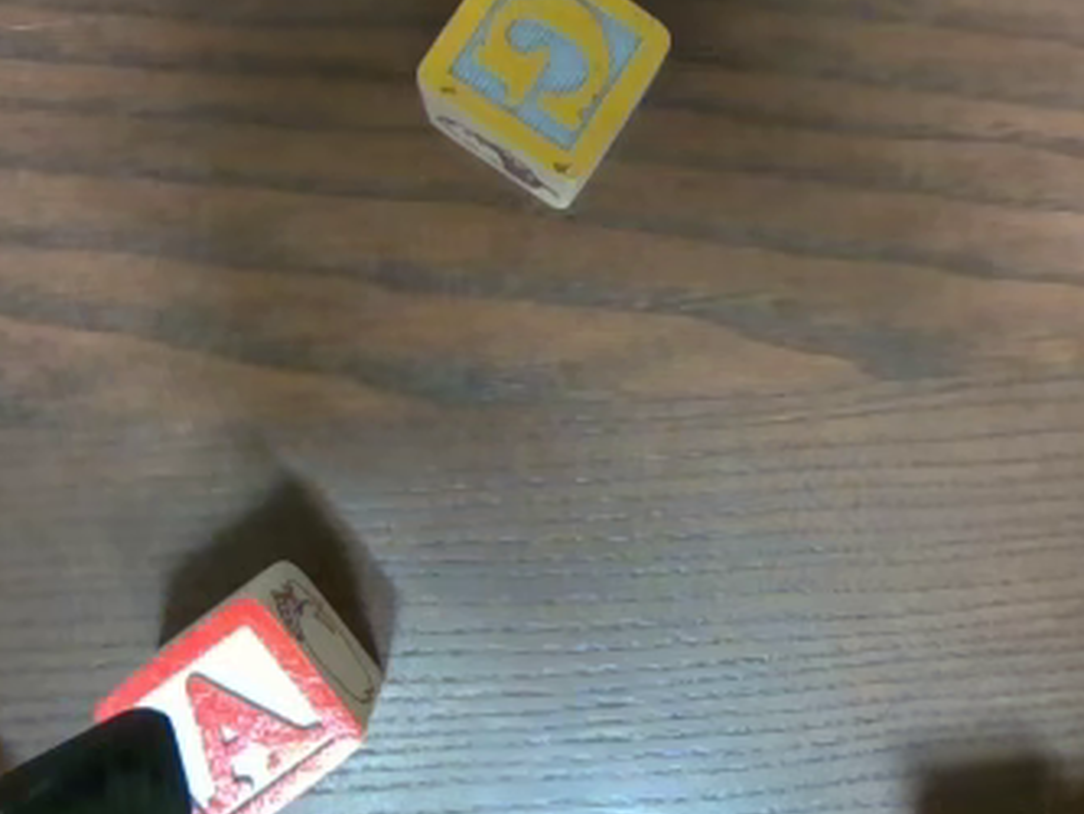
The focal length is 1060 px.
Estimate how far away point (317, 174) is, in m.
0.190
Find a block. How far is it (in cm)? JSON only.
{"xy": [242, 708], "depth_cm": 16.1}
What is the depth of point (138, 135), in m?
0.184
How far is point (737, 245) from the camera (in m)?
0.203
